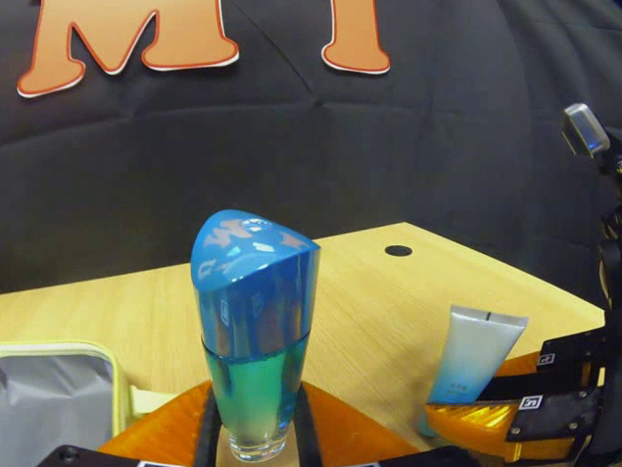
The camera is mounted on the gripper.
[request] Is the surface at (447, 55) at a shallower depth than the counter at (378, 301)? (Y/N)
[reply] N
[request] Does the camera see the surface at (111, 224) at a greater distance than the surface at (349, 233)? (Y/N)
[reply] N
[request] The blue bottle at (253, 321) closer than the surface at (138, 331)? (Y/N)
[reply] Y
[request] How far away does the surface at (284, 62) sit from the point where this was shot?
[reply] 48.6cm
[request] From where the camera stands, is the surface at (333, 346) or the surface at (401, 143) closer?
[reply] The surface at (333, 346)
